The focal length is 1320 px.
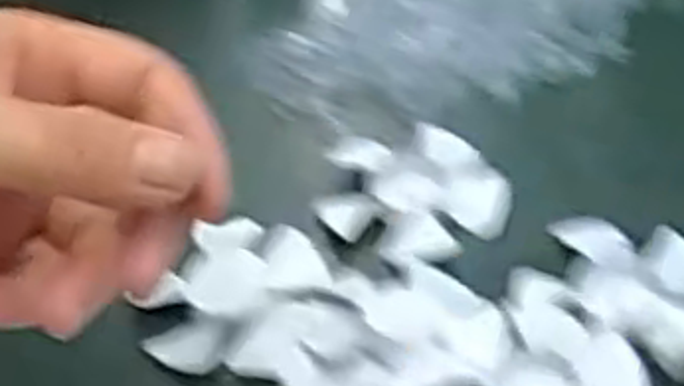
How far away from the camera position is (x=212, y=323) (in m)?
0.485

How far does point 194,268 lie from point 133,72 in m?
0.175

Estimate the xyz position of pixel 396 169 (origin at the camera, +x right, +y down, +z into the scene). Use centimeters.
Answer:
(2.2, -1.0, 53.8)

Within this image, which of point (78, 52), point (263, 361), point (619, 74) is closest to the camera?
point (78, 52)

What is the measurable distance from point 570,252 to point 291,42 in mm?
177

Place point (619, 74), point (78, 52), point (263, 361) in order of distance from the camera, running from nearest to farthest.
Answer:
point (78, 52), point (263, 361), point (619, 74)

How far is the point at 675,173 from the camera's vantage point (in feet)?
1.730

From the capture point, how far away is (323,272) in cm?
49.7

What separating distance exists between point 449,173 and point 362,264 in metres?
0.057

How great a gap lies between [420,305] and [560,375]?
0.057 m

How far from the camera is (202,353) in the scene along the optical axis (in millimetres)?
479

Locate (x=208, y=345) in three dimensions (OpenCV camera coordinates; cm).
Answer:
(-4.8, 5.5, 48.1)

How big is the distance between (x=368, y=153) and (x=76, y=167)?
0.248 m

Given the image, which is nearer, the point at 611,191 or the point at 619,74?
the point at 611,191

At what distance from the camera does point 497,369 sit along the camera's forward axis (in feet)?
1.501

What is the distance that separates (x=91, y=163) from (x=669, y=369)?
0.232 meters

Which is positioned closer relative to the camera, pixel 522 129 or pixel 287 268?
pixel 287 268

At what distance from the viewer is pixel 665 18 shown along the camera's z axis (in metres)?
0.610

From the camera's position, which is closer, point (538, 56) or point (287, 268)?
point (287, 268)

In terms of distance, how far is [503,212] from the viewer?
0.518 m

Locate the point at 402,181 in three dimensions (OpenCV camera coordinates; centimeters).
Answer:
(2.4, -0.5, 53.3)

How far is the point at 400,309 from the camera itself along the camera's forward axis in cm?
47.6

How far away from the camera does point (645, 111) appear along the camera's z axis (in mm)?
563
